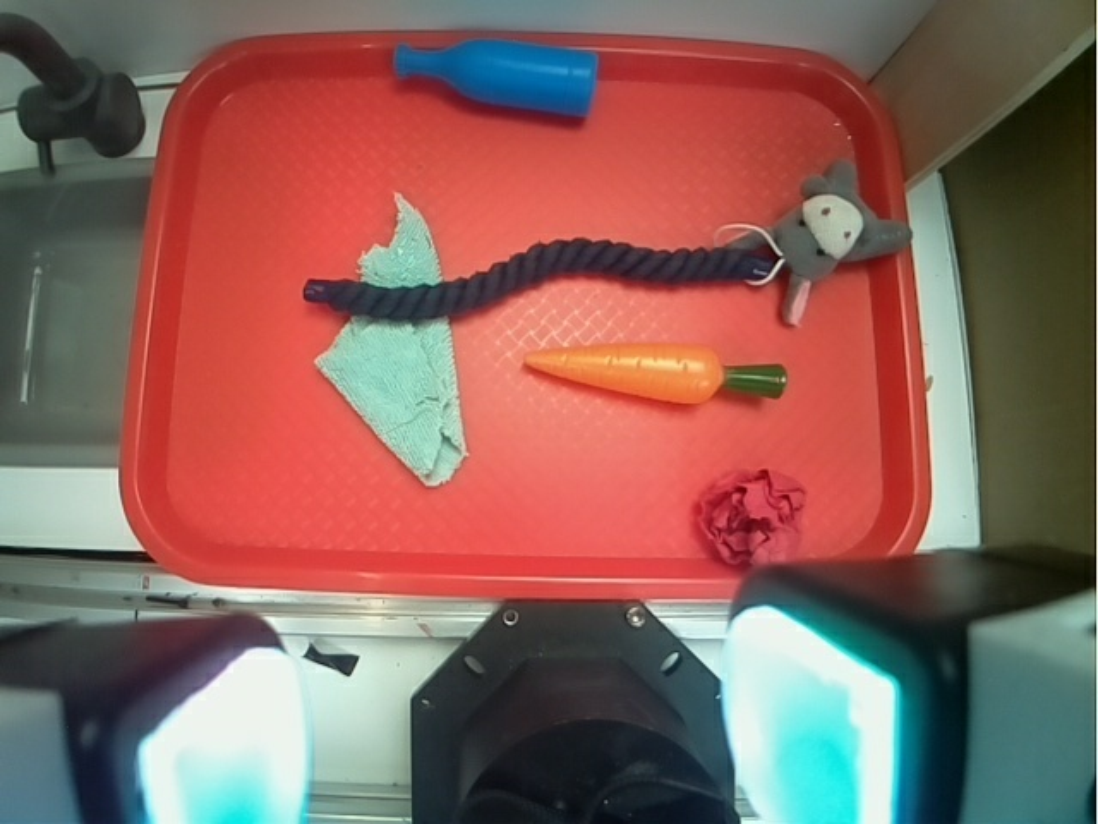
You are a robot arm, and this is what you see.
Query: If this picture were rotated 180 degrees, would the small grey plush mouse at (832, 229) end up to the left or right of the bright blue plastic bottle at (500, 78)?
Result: left
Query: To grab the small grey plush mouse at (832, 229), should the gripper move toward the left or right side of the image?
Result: right
